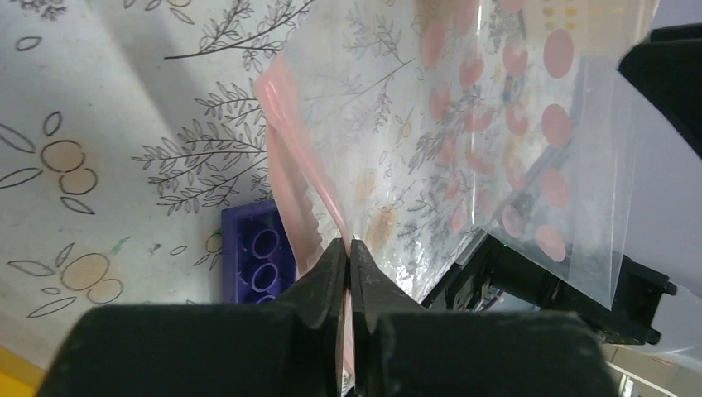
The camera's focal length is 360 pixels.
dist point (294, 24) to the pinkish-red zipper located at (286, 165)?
2.2 inches.
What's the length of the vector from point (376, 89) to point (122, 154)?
4.9 inches.
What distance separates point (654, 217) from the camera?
22.8 inches.
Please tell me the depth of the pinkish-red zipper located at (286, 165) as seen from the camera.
5.8 inches.
